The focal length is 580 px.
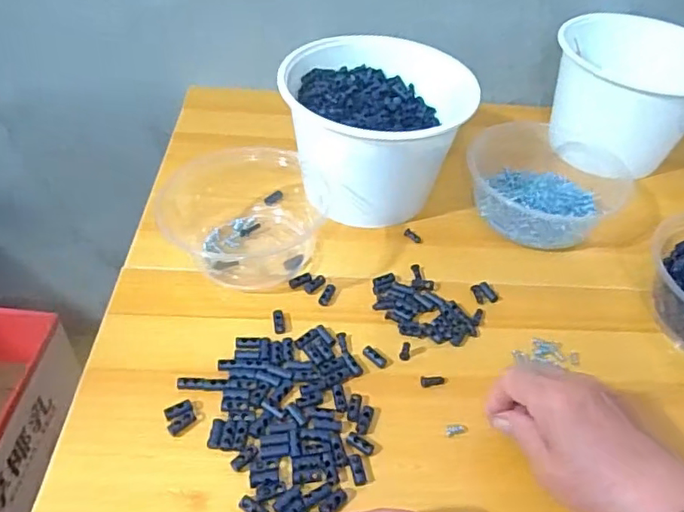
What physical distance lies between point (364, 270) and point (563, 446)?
212mm

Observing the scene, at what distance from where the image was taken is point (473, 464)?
14.37 inches

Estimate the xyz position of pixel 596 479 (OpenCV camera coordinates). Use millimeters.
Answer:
(129, 113, 293)

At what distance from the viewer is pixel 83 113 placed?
2.330 ft

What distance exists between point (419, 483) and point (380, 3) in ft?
1.634

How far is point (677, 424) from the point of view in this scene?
1.283 ft

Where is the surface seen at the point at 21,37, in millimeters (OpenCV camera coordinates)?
(-345, -236, 621)

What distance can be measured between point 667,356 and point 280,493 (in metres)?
0.300

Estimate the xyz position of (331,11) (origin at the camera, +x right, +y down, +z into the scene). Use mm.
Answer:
(-11, -275, 650)

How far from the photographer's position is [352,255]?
48.3 cm

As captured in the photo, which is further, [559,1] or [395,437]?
[559,1]

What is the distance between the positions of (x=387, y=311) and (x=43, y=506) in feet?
0.838

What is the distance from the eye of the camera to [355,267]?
47.3 centimetres

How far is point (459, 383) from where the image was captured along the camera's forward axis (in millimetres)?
406

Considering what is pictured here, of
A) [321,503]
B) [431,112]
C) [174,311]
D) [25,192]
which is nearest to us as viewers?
[321,503]

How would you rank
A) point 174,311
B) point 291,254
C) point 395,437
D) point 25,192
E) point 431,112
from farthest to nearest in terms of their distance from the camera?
1. point 25,192
2. point 431,112
3. point 291,254
4. point 174,311
5. point 395,437

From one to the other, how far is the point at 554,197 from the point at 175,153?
363 mm

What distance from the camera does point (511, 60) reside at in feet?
2.060

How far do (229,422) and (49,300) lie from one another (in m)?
0.671

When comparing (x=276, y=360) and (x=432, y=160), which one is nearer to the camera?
(x=276, y=360)

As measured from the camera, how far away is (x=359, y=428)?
373 mm

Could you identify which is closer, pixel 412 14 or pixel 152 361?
pixel 152 361

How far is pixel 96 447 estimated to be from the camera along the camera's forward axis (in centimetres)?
35.1
